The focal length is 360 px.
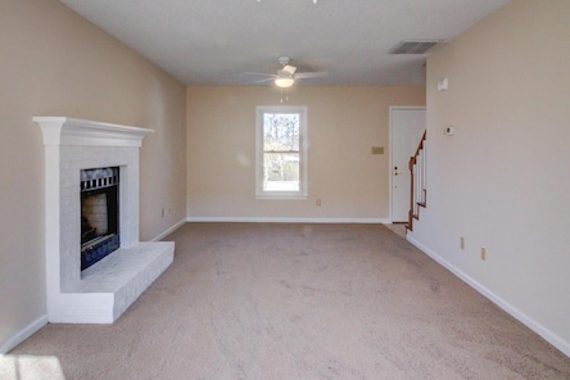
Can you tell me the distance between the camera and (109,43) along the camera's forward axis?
349 centimetres

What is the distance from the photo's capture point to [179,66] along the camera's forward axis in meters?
4.93

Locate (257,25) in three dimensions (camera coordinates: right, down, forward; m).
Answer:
(-0.28, -1.59, 3.39)

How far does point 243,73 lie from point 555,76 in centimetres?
382

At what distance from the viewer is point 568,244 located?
8.69 ft

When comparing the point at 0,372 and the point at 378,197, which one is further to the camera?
the point at 378,197

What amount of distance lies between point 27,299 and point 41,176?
87 cm

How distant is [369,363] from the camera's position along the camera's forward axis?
2398 mm

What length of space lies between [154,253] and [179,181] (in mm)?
2686

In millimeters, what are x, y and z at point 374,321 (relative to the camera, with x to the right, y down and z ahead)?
(663, 1003, 2989)

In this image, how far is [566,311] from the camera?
2.68 metres

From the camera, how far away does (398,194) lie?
7.09m

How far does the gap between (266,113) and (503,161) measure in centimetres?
429

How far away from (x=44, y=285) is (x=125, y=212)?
1.37 metres

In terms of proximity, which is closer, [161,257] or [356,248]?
[161,257]

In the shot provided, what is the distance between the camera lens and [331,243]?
5.43m

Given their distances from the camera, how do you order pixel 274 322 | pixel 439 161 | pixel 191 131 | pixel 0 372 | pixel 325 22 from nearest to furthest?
pixel 0 372 < pixel 274 322 < pixel 325 22 < pixel 439 161 < pixel 191 131

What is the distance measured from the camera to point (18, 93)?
7.33ft

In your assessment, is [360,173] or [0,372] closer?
[0,372]

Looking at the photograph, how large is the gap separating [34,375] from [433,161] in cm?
446

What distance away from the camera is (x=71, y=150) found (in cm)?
269

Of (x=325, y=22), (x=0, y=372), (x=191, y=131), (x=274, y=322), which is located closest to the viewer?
(x=0, y=372)

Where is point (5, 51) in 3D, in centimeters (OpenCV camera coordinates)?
(-180, -89, 210)
